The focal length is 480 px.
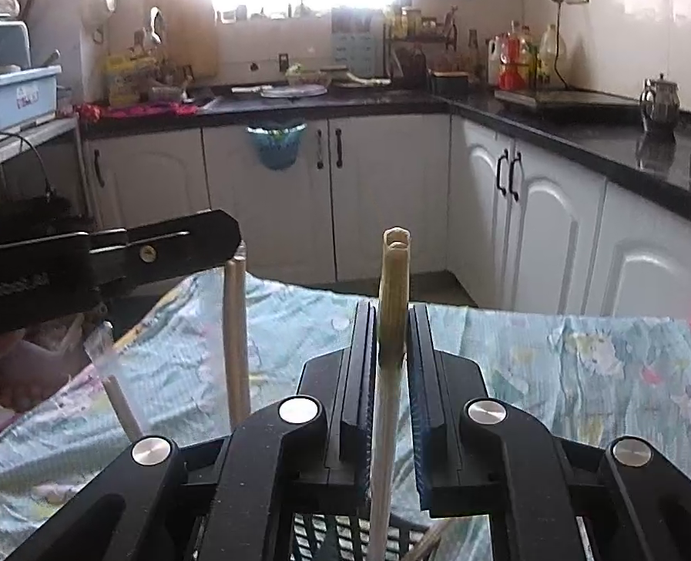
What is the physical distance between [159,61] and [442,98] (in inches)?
43.78

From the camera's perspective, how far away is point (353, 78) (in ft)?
5.778

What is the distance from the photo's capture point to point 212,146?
1423 mm

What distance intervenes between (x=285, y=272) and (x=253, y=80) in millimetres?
846

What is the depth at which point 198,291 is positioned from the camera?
0.694m

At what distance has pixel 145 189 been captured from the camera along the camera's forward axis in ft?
4.796

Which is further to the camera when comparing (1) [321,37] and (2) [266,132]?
(1) [321,37]

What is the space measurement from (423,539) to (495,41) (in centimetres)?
187.5

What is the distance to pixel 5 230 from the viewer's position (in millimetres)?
1201

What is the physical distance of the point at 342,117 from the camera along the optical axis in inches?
56.56

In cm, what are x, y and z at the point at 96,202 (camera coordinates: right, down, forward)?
(-86.2, -23.5, 145.6)

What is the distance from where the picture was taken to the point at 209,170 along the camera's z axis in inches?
57.41

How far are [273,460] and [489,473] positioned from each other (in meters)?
0.036

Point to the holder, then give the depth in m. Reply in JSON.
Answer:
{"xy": [330, 549], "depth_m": 0.238}

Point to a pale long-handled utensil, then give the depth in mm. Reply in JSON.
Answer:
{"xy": [395, 275], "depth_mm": 110}

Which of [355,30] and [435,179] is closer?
[435,179]

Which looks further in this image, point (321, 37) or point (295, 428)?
point (321, 37)

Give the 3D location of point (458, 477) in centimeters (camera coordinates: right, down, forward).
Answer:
(1.8, 3.4, 7.3)

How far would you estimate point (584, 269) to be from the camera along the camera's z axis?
0.874m
